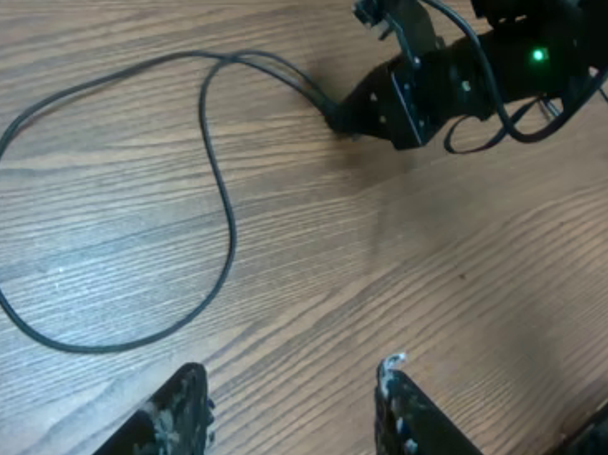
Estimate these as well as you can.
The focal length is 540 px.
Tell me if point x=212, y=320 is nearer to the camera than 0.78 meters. yes
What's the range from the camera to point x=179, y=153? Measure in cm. approximately 43 centimeters
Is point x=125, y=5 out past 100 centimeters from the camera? no
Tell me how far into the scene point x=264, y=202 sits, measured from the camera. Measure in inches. approximately 18 inches
